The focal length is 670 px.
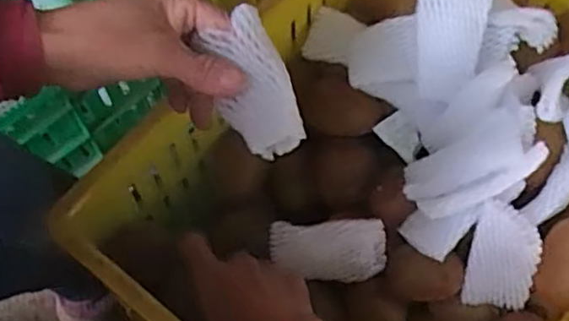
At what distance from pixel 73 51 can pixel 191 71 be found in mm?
66

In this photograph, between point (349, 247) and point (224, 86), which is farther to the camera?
point (349, 247)

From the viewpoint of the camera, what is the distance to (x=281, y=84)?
0.404 m

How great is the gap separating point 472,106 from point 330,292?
186 millimetres

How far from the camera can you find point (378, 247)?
521 millimetres

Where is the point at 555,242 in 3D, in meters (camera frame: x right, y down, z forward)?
(0.200, 0.061, 0.484)

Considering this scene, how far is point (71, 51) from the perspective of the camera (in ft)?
1.259

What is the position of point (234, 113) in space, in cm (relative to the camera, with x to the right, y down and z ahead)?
(-3.1, -2.9, 41.9)

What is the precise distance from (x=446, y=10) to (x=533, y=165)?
0.455 ft

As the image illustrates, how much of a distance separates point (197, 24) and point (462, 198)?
0.711 ft

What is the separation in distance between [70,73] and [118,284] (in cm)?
13.2

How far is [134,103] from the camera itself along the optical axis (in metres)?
0.678

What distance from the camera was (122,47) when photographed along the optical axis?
0.385 metres

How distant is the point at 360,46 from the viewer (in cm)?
56.4

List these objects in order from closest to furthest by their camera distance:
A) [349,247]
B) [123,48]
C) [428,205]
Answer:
[123,48], [428,205], [349,247]

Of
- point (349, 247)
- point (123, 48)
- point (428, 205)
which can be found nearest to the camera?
point (123, 48)

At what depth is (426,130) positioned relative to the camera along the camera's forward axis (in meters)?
0.546

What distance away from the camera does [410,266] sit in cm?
52.2

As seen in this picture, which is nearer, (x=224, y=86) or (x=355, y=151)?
(x=224, y=86)

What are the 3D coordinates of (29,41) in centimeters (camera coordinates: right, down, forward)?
(-14.2, -6.6, 37.9)

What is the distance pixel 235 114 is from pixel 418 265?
20.2 centimetres

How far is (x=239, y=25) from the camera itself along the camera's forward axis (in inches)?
15.87

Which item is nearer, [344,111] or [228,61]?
[228,61]
